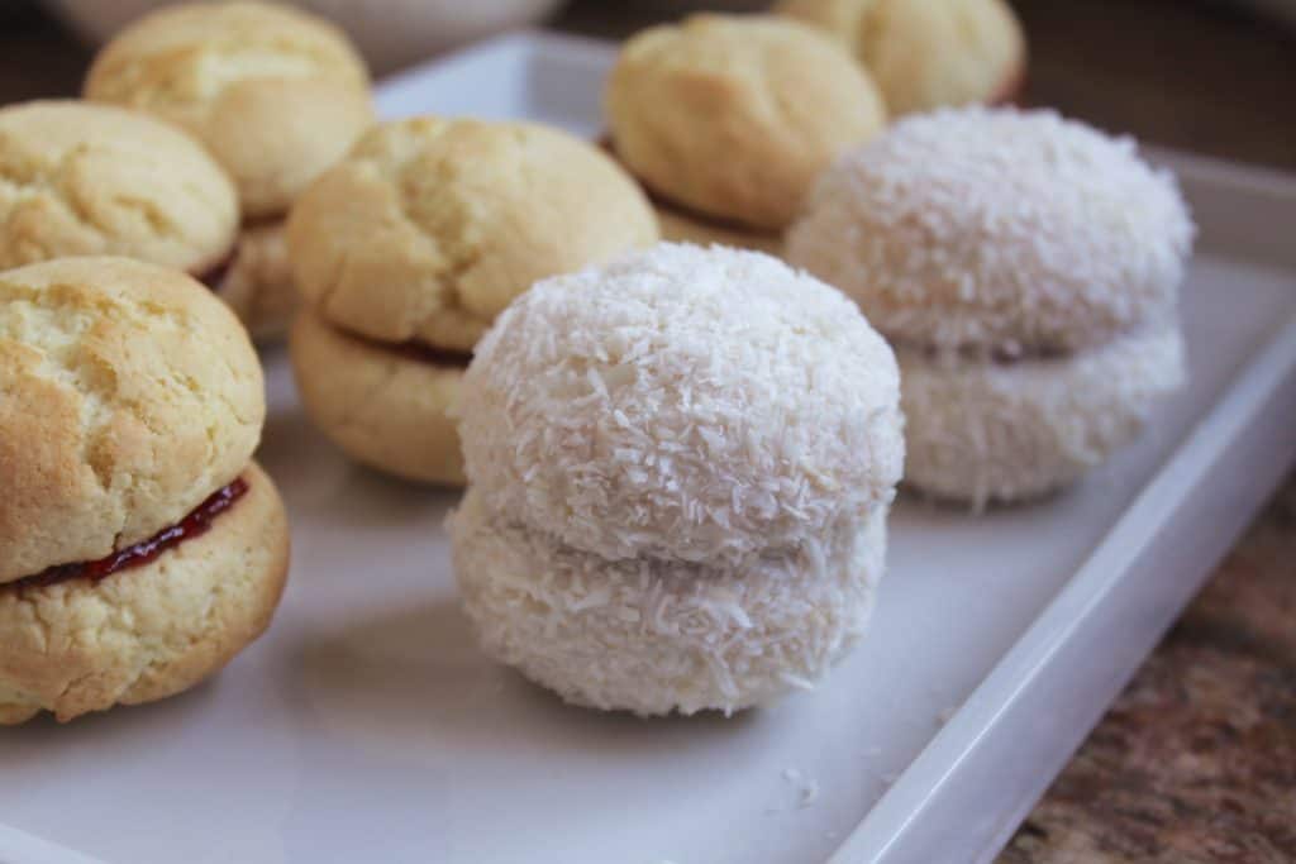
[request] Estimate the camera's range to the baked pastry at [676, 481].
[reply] 0.259 m
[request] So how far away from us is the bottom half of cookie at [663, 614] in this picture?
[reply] 0.265 m
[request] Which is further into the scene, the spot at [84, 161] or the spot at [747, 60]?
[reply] the spot at [747, 60]
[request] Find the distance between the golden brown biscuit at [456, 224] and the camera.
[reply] 0.310 m
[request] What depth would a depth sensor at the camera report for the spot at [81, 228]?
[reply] 0.304 m
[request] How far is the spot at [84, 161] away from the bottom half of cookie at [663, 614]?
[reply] 0.103 m
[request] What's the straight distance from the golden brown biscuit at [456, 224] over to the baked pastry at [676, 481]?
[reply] 0.067 m
